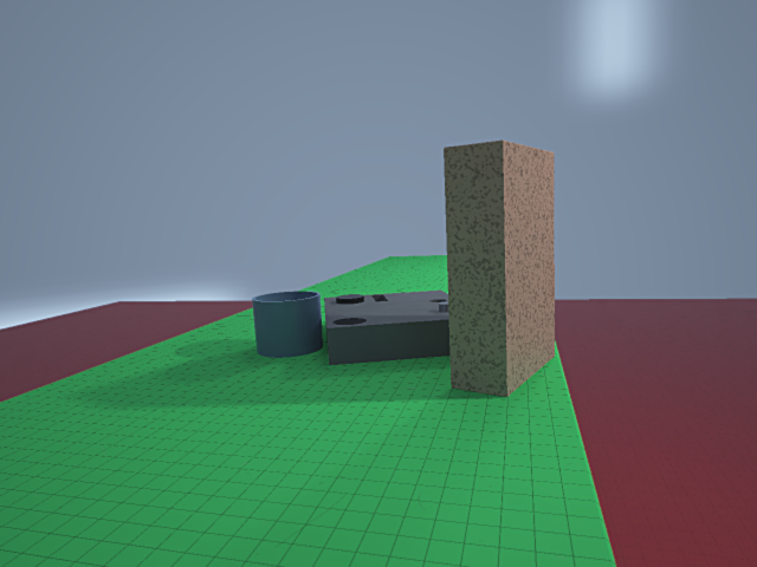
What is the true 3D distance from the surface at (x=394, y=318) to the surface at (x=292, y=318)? 116 millimeters
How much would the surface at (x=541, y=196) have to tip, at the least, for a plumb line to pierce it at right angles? 90 deg
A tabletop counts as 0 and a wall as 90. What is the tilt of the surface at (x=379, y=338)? 90 deg
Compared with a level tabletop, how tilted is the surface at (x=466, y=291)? 90 deg
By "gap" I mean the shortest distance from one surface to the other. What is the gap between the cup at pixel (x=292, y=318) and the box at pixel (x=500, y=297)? 200 millimeters
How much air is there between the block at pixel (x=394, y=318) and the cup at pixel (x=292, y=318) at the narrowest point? 5 millimeters
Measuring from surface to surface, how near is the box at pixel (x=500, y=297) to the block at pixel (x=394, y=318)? 17 millimeters
